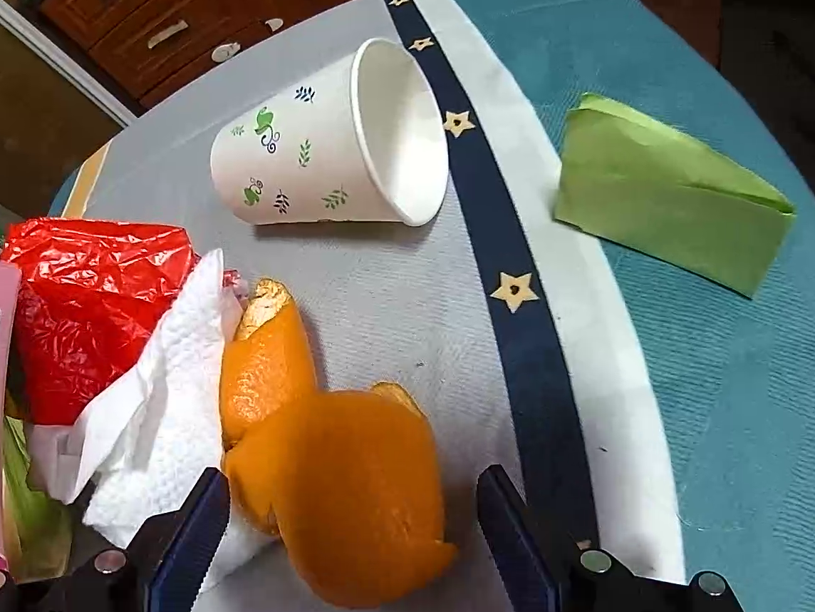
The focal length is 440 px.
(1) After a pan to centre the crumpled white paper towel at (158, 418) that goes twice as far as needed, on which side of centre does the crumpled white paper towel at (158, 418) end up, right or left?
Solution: right
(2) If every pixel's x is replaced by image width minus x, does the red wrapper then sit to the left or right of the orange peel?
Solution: right
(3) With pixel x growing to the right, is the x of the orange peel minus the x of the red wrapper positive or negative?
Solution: positive
